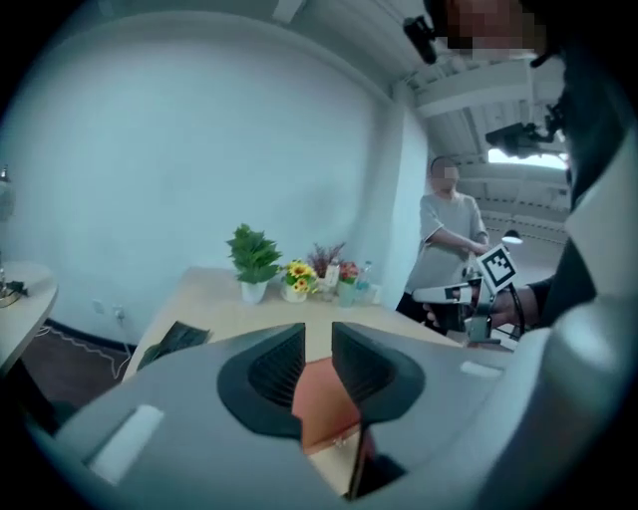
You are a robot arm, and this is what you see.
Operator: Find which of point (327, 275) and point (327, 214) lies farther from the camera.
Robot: Point (327, 214)
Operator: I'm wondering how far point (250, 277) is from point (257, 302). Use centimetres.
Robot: Approximately 13 cm
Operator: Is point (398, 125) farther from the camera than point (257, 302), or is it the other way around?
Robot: Point (398, 125)
